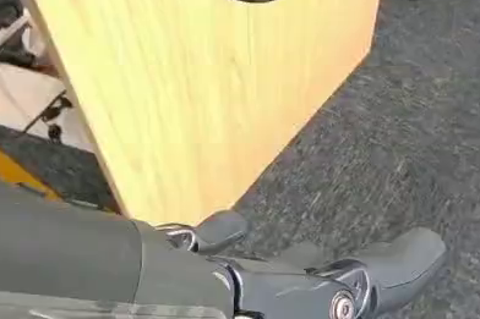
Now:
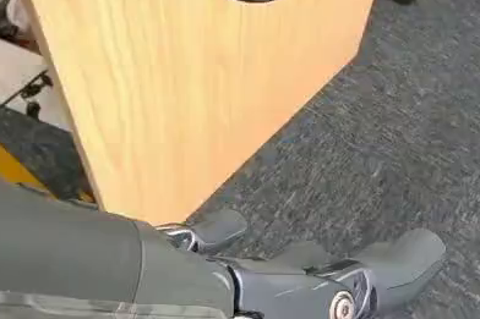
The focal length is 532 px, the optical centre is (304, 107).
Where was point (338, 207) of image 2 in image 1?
[365, 203]
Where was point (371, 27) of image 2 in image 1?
[381, 24]
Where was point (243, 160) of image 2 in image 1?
[265, 165]
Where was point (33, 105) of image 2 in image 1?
[54, 128]
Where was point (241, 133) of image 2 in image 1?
[261, 137]
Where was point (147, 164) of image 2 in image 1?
[169, 172]
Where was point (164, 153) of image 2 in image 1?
[185, 160]
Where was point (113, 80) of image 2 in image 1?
[126, 86]
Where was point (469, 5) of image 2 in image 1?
out of view
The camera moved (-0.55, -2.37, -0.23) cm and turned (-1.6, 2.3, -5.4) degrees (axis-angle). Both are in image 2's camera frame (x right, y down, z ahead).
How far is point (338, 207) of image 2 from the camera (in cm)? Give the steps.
Match in image 1: (365, 203)
Lens distortion: small
With the camera's turn undone = (365, 203) rotated by (1.6, -2.3, 5.4) degrees = (335, 192)
Disparity in y = 192 - 207 = -15 px
Pixels from centre = 192 - 107 = 85 px
Depth = (focal length * move down - pixels from centre * move ahead) / disparity = (532 * (-2.37) - 85 * (-0.23)) / (-15) = (-1260.84 - (-19.55)) / (-15) = -1241.29 / (-15) = 82.8 cm
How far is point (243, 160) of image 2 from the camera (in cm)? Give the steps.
Match in image 1: (265, 165)
Lens distortion: small
With the camera's turn undone = (265, 165) rotated by (1.6, -2.3, 5.4) degrees = (239, 145)
Disparity in y = 145 - 160 = -15 px
Pixels from centre = 145 - 107 = 38 px
Depth = (focal length * move down - pixels from centre * move ahead) / disparity = (532 * (-2.37) - 38 * (-0.23)) / (-15) = (-1260.84 - (-8.74)) / (-15) = -1252.1 / (-15) = 83.5 cm
